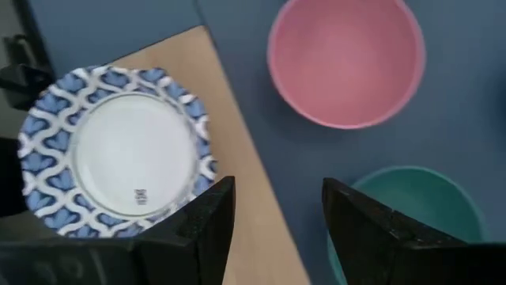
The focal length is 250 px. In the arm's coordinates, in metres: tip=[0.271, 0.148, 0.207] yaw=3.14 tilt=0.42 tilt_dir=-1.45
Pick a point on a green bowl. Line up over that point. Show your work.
Green bowl: at (409, 188)
Going straight down, the gripper lands at: (273, 167)
Error right in the image ≈ 0.158 m
Error up in the image ≈ -0.023 m
Image right, in the arm's axes = (cos(yaw), sin(yaw)) = (cos(3.14), sin(3.14)) = (-1.000, 0.002)
Image up, in the arm's axes = (-sin(yaw), cos(yaw)) = (-0.002, -1.000)
Move = error right * image right + error up * image up = 0.158 * (-1.000, 0.002) + (-0.023) * (-0.002, -1.000) = (-0.158, 0.023) m
Target = tip + move = (0.271, 0.148) + (-0.158, 0.023) = (0.113, 0.171) m
Distance to move = sqrt((-0.158)^2 + 0.023^2) = 0.160 m
Lined up already (within 0.02 m)? 0.160 >= 0.02, so no
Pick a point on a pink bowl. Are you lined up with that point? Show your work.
Pink bowl: at (346, 51)
Going straight down, the gripper lands at: (273, 167)
Error right in the image ≈ 0.089 m
Error up in the image ≈ 0.142 m
Image right, in the arm's axes = (cos(yaw), sin(yaw)) = (cos(3.14), sin(3.14)) = (-1.000, 0.002)
Image up, in the arm's axes = (-sin(yaw), cos(yaw)) = (-0.002, -1.000)
Move = error right * image right + error up * image up = 0.089 * (-1.000, 0.002) + 0.142 * (-0.002, -1.000) = (-0.089, -0.142) m
Target = tip + move = (0.271, 0.148) + (-0.089, -0.142) = (0.182, 0.006) m
Distance to move = sqrt((-0.089)^2 + (-0.142)^2) = 0.168 m
Lined up (within 0.02 m)? 0.168 >= 0.02, so no
